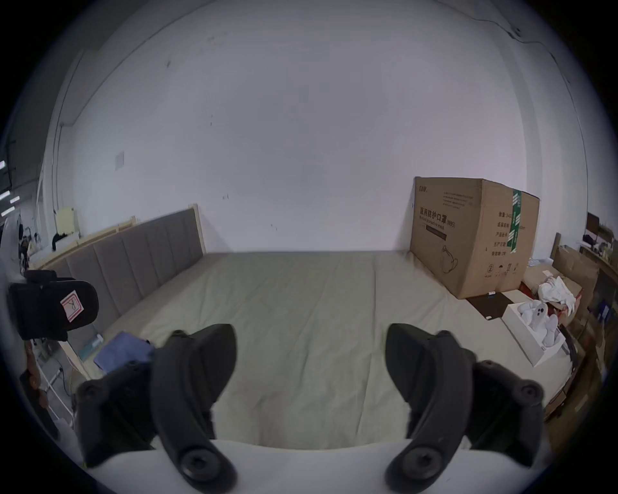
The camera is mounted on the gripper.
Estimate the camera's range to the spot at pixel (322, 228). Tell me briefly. From the viewpoint of this photo, the spot at pixel (322, 228) is 45.4 inches away.
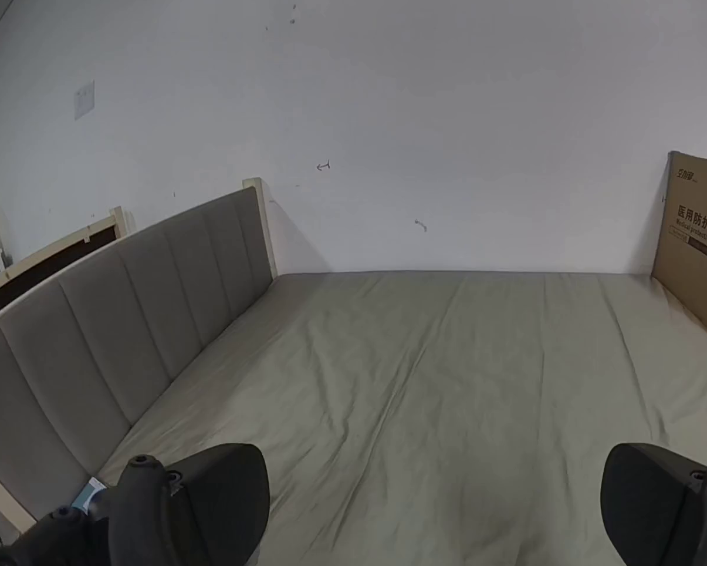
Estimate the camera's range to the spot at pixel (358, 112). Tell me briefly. From the viewpoint of this photo, the spot at pixel (358, 112) is 40.2 inches away.
